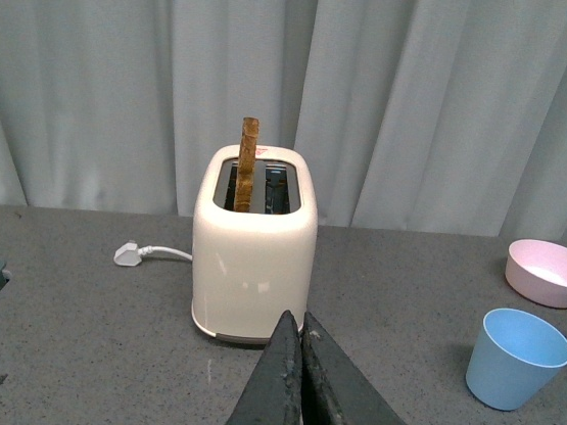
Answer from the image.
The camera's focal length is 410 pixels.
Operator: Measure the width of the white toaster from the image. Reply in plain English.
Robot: That'd be about 0.120 metres.
